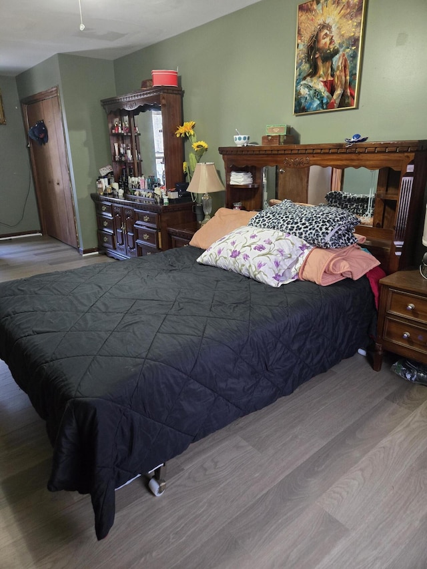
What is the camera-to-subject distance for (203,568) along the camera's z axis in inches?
52.5

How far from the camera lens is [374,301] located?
2.41 metres

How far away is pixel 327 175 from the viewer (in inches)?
109

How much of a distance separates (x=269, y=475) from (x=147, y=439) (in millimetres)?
605

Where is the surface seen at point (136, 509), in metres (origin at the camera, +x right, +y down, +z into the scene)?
(-0.31, 0.90, 1.56)

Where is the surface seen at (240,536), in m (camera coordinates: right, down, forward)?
(0.10, 0.93, 1.44)

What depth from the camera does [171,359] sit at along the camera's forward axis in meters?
1.52

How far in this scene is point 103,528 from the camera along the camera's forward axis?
1.30 meters

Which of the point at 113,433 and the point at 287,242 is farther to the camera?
the point at 287,242

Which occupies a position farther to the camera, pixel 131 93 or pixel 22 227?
pixel 22 227

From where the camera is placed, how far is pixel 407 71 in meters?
2.36

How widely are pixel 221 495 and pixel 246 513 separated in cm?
13

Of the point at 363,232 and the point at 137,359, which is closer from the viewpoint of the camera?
the point at 137,359

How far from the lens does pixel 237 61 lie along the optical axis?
3387mm

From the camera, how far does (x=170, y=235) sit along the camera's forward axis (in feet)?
12.8

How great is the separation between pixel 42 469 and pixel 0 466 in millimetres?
205

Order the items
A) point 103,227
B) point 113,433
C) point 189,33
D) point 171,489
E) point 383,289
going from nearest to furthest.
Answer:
point 113,433, point 171,489, point 383,289, point 189,33, point 103,227

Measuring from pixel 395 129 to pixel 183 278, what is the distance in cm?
165

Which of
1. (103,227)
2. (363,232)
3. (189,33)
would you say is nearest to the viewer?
(363,232)

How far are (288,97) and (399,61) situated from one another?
2.89 ft

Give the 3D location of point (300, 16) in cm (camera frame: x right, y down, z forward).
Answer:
(63, -193, 282)

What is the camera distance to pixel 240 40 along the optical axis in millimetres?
3311

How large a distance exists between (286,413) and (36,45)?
4.44 m
